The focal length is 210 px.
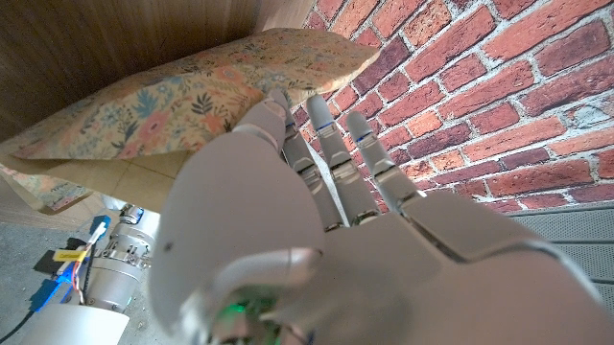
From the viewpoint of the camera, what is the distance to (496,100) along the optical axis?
50.0 cm

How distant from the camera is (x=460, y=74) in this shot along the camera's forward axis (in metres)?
0.506

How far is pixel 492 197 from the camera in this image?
65.4 cm

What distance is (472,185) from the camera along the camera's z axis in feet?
2.230

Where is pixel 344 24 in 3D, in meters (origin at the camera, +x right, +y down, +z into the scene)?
(0.117, -0.384, 0.582)

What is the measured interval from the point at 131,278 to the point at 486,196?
879mm

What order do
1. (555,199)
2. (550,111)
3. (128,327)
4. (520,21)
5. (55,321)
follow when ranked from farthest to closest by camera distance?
(128,327) → (555,199) → (550,111) → (520,21) → (55,321)

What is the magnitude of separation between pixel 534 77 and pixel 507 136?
0.141 m

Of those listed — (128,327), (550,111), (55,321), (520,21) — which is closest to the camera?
(55,321)

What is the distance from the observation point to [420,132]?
659 mm

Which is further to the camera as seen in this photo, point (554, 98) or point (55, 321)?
point (554, 98)

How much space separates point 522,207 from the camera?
61.4 cm

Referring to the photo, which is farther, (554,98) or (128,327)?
(128,327)

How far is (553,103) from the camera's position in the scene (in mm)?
451

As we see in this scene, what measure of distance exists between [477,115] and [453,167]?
17.7cm

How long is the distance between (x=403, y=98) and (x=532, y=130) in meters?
0.296

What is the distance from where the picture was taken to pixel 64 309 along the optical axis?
197 millimetres

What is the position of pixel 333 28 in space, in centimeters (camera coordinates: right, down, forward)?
(8.9, -39.1, 60.7)

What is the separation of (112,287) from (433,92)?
715 millimetres

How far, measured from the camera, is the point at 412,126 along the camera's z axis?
661mm

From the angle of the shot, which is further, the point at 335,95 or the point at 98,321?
the point at 335,95

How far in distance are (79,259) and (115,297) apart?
0.166 ft

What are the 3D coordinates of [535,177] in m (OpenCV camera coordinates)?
(0.613, 0.000, 0.560)
